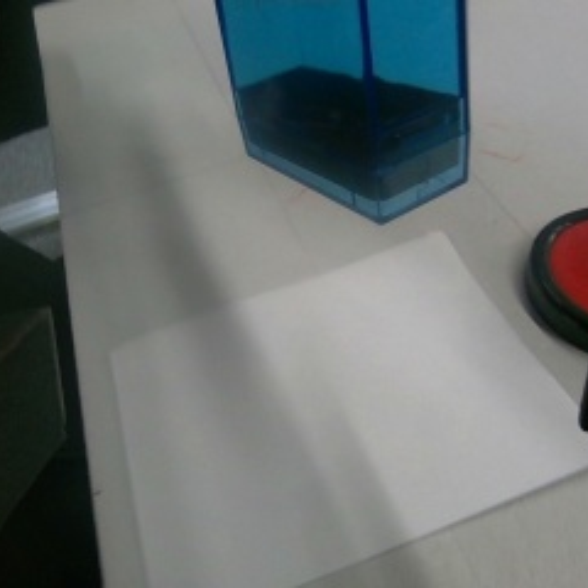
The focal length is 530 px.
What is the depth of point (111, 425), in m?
0.199
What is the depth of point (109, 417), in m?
0.201
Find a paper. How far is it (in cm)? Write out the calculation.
Pixel: (346, 410)
Edge pixels: (133, 491), (528, 351)
Size in pixels = √((528 − 133)² + (491 − 351)²) = 419 px
Physical size ≈ 15.1 cm
Distance = focal length × physical size ÷ size in pixels = 530 × 15.1 ÷ 419 = 19.1 cm
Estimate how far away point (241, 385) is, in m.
0.203
